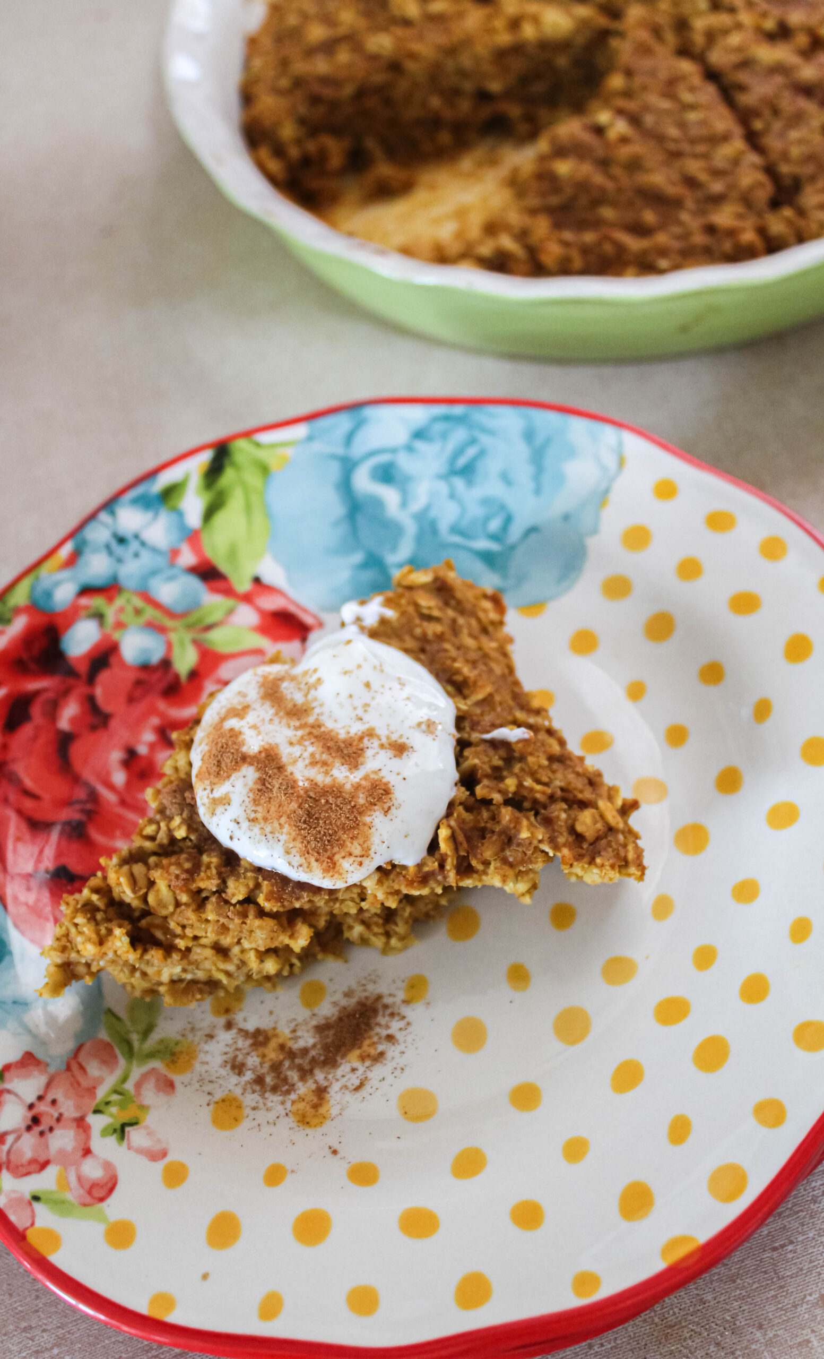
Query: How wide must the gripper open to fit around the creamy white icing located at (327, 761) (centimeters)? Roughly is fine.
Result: 6 cm
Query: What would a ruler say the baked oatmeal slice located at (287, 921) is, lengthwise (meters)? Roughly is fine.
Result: 0.12 m
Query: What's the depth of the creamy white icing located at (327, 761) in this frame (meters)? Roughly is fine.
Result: 0.30 m
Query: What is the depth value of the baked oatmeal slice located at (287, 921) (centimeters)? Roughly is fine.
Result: 30 cm
